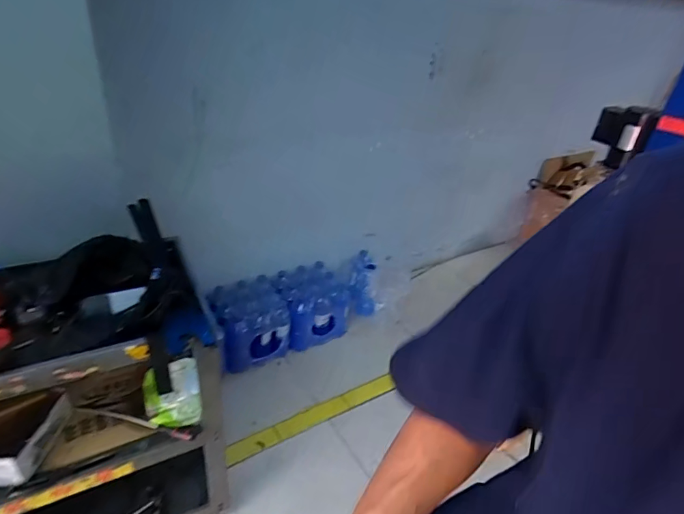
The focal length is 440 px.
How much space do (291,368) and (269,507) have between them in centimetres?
60.6

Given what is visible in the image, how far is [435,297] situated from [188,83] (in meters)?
1.602

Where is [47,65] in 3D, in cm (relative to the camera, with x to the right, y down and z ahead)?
(-62.1, -40.3, 93.4)

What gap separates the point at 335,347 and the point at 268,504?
78.8 centimetres

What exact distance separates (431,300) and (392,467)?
6.669 ft

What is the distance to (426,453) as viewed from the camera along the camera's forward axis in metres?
0.395

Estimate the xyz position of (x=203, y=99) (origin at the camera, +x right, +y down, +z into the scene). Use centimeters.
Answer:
(-45.8, -51.9, 145.9)

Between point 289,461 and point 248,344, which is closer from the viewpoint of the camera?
point 289,461

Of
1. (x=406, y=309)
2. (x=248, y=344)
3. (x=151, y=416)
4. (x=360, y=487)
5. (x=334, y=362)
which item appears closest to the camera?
(x=151, y=416)

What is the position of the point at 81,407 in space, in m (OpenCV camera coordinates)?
(-0.649, 0.374, 1.104)

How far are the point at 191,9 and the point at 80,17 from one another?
38.0cm

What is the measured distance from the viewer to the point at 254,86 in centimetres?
162.1

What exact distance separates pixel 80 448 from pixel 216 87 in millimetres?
1131

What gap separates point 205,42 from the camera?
1290mm

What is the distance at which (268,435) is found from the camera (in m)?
1.615

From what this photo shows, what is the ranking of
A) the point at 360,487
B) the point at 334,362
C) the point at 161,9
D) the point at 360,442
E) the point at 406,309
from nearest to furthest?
the point at 161,9 < the point at 360,487 < the point at 360,442 < the point at 334,362 < the point at 406,309

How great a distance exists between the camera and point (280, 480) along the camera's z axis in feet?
4.795

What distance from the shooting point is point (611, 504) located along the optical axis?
0.215 meters

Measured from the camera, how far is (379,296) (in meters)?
2.223

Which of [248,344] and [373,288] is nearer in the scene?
[248,344]

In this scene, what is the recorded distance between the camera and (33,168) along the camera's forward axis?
1.046 m

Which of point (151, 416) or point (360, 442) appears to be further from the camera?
point (360, 442)

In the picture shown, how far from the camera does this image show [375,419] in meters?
1.712
